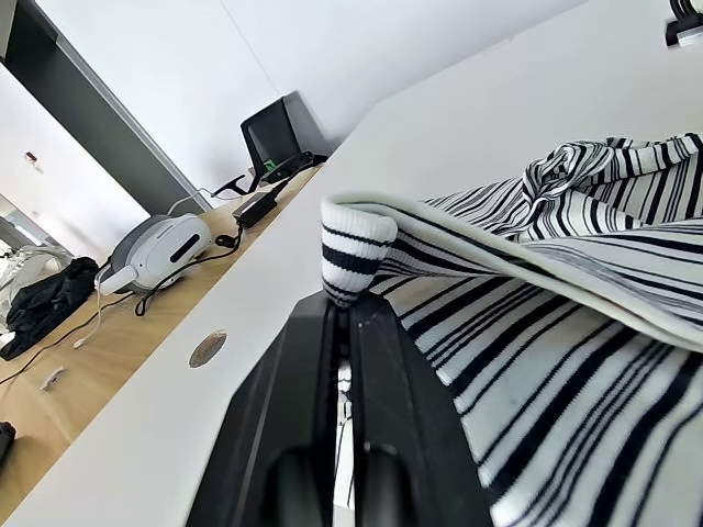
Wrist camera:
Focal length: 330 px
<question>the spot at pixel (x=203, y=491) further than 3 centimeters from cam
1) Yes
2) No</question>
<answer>1</answer>
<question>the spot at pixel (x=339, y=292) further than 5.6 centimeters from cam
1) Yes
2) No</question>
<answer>1</answer>
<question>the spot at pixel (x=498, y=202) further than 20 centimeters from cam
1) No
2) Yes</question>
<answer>2</answer>
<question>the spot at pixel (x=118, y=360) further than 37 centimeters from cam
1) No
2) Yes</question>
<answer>2</answer>
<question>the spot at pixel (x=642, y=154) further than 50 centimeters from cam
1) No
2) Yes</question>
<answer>1</answer>
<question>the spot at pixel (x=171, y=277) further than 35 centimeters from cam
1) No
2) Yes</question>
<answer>2</answer>
